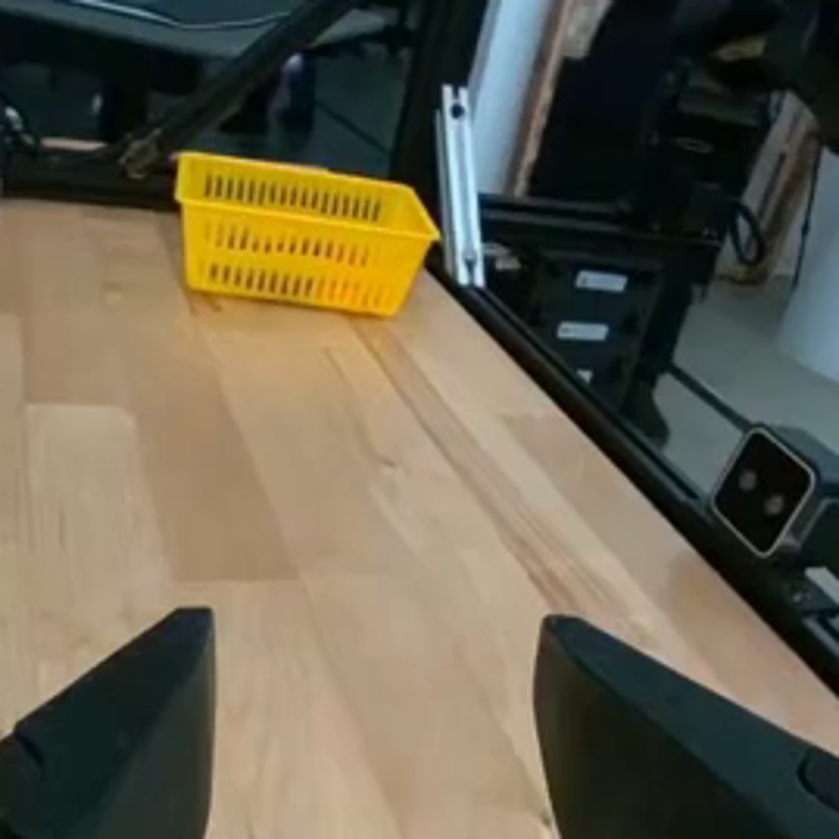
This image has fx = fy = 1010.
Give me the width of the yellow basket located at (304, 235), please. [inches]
About 5.5 in across.

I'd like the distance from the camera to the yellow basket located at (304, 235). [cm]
Estimated at 58.3 cm.

